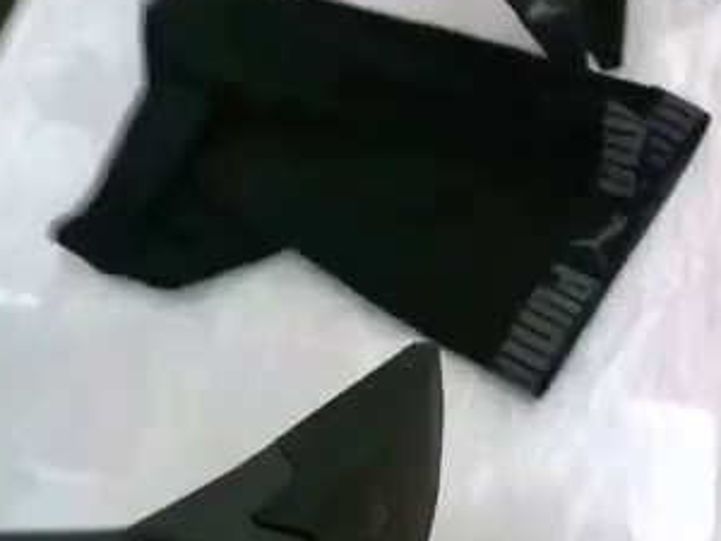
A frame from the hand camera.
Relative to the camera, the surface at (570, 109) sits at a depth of 45.1 centimeters.
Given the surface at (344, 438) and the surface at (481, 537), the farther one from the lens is the surface at (481, 537).
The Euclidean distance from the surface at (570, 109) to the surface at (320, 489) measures 42.0 centimeters.
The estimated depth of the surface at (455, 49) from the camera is 47.8 centimeters.
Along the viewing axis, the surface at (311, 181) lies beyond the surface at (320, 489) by 40.0 centimeters.
